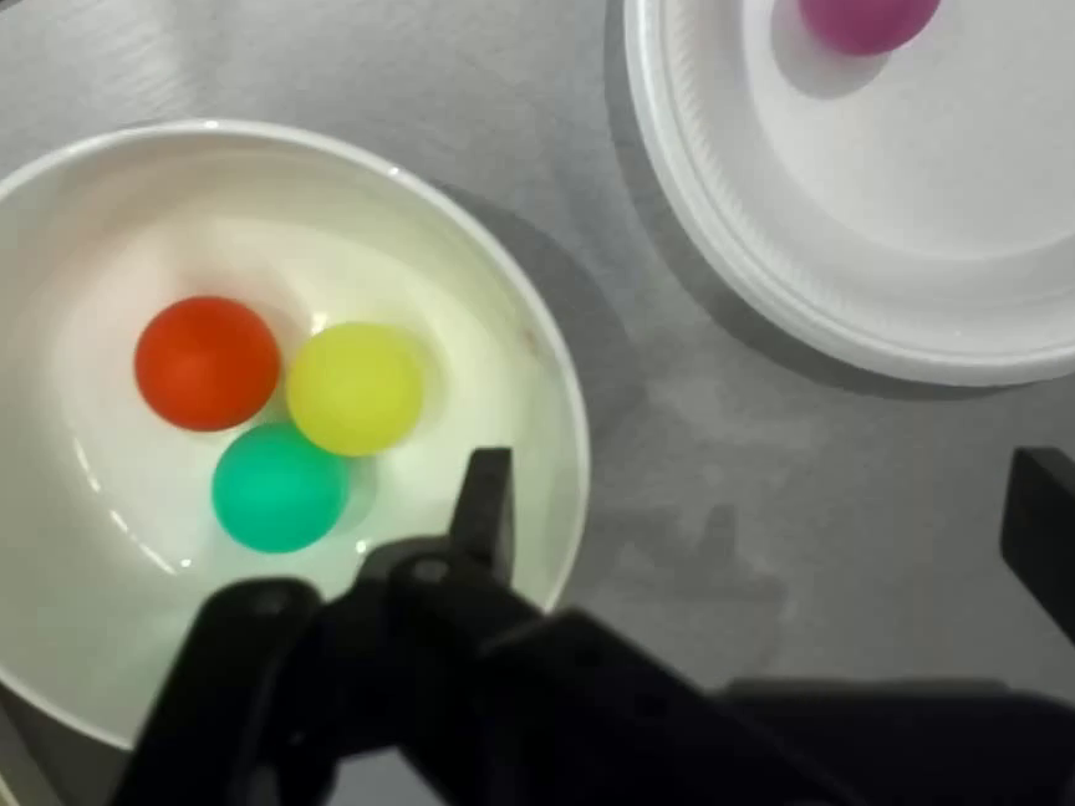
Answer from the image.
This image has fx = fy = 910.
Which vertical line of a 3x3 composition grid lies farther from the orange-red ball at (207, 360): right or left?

right

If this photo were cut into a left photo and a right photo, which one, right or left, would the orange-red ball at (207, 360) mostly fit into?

left

